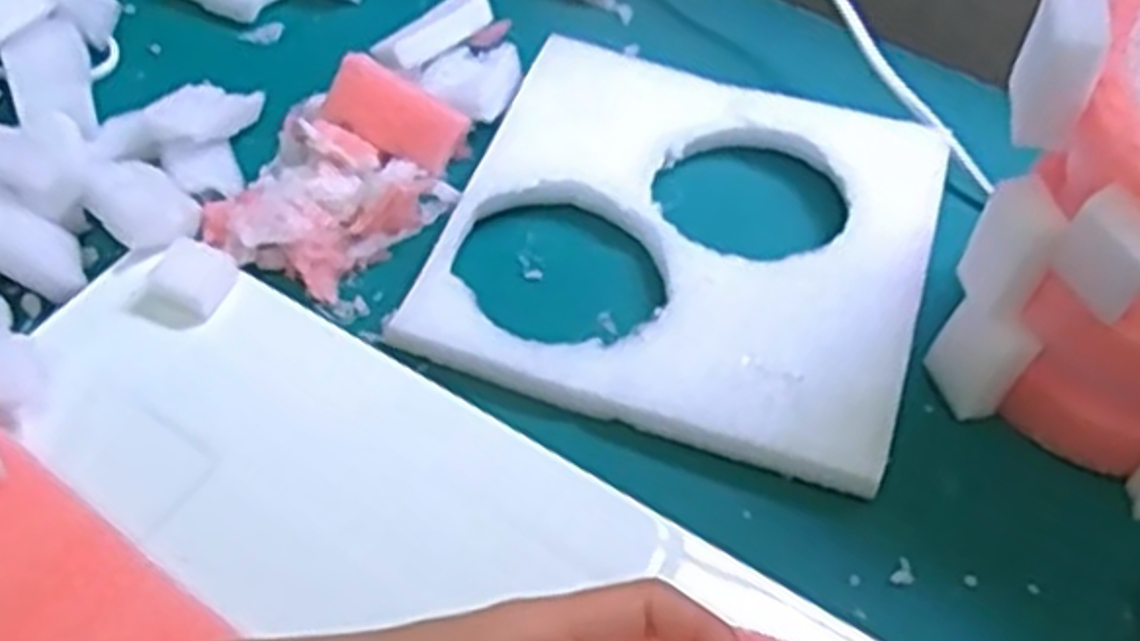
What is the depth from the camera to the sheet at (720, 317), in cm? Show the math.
Opposite edges: (387, 317), (886, 468)
True size across the view ≈ 20.1 cm
Apparent size = √((886 − 387)² + (468 − 317)²) = 521 px
Focal length ≈ 1260 px
Distance from the camera = focal length × true size / apparent size = 1260 × 20.1 / 521 = 48.6 cm
